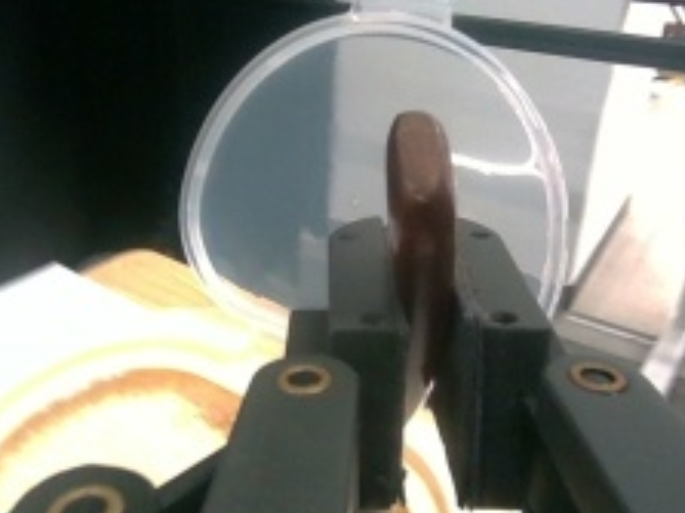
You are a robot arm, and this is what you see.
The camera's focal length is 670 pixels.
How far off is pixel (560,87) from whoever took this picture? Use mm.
1529 millimeters

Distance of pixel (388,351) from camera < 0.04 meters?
Nope

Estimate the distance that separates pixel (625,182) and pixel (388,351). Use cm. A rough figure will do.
222 centimeters

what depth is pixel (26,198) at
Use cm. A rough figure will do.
128 centimeters

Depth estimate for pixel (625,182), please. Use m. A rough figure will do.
2.10 meters

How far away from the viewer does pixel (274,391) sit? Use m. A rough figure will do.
0.07 meters

